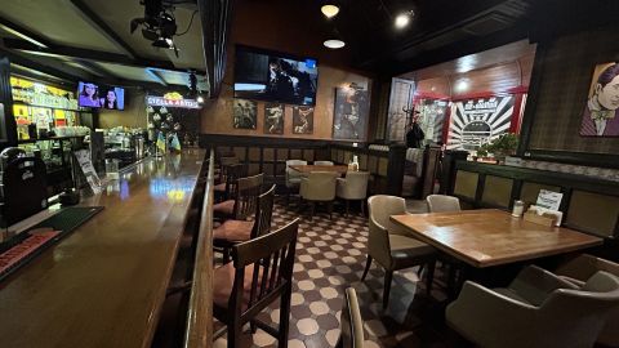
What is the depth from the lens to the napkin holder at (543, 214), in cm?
236.1
